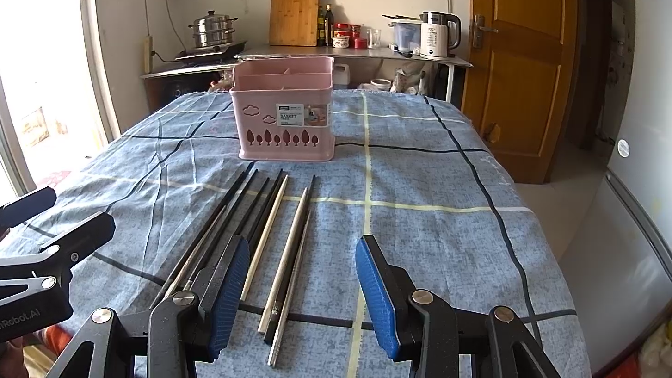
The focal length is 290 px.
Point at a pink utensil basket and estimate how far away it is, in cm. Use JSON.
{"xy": [280, 96], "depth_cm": 38.1}
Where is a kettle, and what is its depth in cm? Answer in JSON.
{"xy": [436, 43], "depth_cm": 113.9}
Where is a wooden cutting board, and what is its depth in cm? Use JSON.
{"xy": [292, 22], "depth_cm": 159.1}
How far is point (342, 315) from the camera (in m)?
0.204
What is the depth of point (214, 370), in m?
0.164
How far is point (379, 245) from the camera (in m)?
0.269
